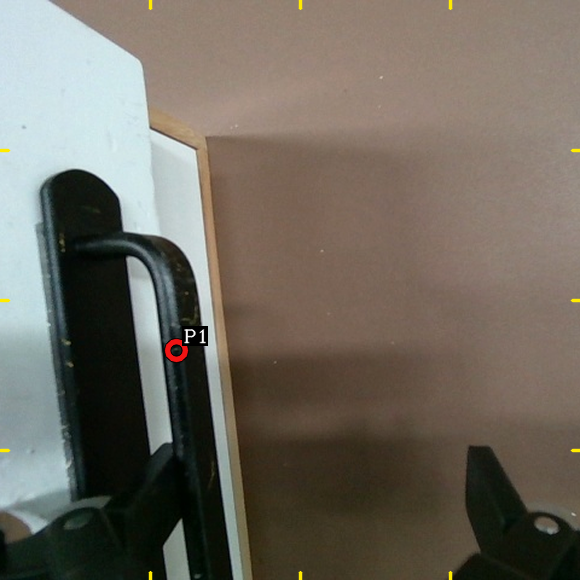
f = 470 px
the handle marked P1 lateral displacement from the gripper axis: left 4.1 cm
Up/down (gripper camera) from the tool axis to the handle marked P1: up
